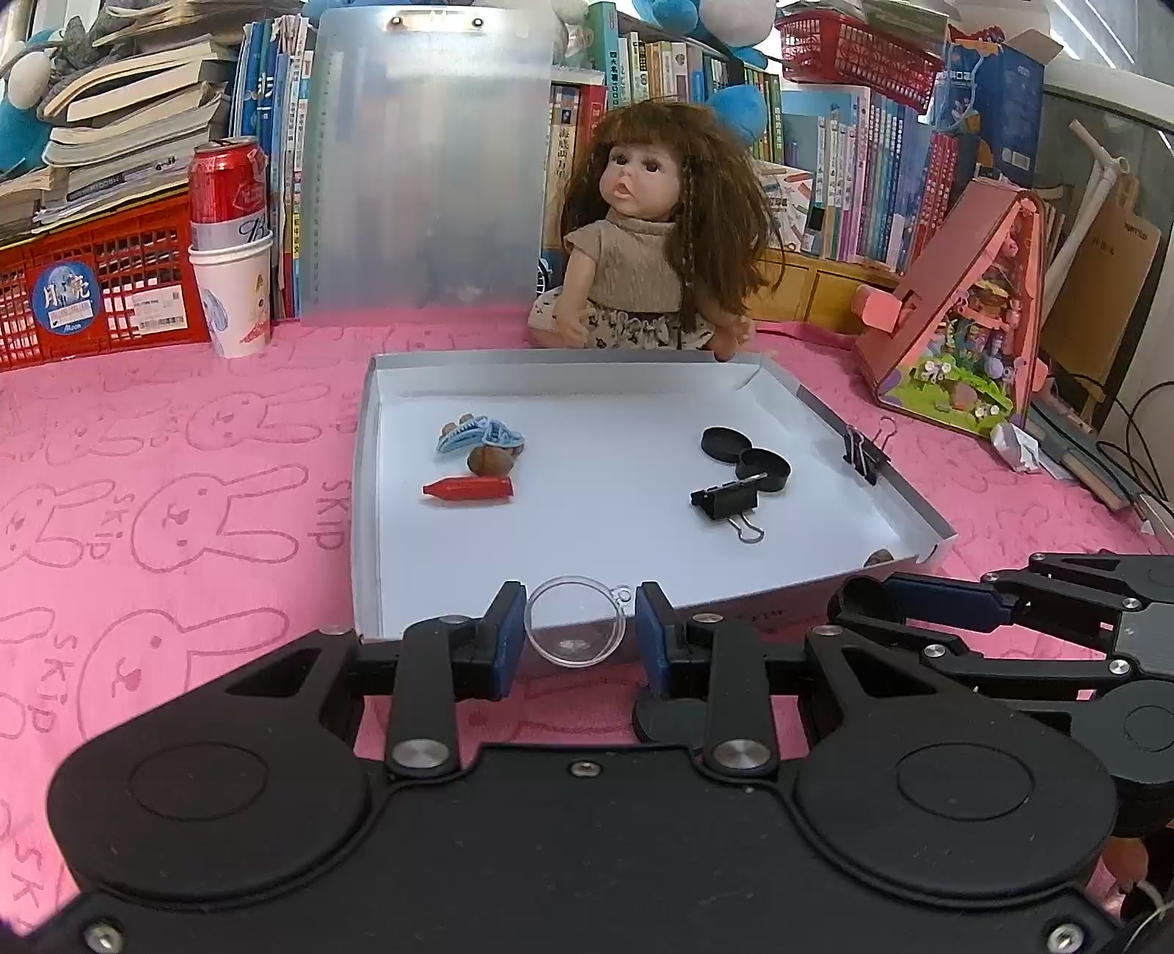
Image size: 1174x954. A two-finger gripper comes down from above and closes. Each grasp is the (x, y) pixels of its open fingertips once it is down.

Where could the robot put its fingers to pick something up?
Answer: [[412, 498], [525, 498]]

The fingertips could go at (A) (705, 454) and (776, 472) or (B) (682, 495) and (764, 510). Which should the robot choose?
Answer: B

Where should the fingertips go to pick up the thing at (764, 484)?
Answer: [[675, 438], [775, 509]]

